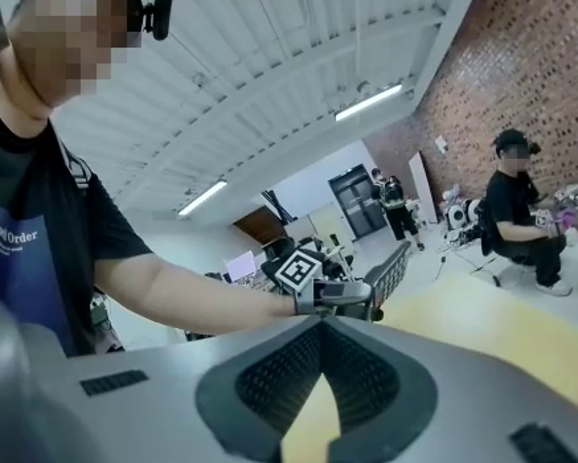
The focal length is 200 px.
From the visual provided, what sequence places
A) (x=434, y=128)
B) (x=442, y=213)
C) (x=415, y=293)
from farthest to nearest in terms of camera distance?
(x=442, y=213) > (x=434, y=128) > (x=415, y=293)

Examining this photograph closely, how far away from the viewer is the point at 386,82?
279.1cm

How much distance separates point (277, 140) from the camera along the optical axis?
3631 mm

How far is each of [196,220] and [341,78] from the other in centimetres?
456.6

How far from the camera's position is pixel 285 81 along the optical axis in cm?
198.7

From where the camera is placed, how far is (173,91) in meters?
1.735

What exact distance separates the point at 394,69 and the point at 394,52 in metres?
0.477

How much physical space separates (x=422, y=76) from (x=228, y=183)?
435.5cm

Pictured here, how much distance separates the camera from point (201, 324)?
33.2 cm

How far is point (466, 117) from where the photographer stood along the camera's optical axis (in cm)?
199.9

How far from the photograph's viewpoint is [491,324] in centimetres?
22.0

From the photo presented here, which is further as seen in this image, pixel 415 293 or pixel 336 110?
pixel 336 110

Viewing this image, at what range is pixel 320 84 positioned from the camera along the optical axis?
2453 mm

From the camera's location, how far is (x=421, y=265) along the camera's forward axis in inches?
94.31

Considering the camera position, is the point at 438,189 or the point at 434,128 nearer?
the point at 434,128

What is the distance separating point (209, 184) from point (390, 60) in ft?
13.608

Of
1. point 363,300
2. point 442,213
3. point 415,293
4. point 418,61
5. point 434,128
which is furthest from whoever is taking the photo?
point 442,213

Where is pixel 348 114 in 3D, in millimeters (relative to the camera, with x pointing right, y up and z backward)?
(884, 1833, -2715)

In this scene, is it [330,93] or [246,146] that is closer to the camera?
[330,93]

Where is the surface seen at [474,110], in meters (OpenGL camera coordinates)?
(2.536, 1.711, -1.776)

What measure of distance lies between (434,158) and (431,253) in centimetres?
238.5

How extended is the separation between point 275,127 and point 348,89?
1.392 metres

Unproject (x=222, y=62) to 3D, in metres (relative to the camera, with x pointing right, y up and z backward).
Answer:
(-0.736, 1.690, -1.639)
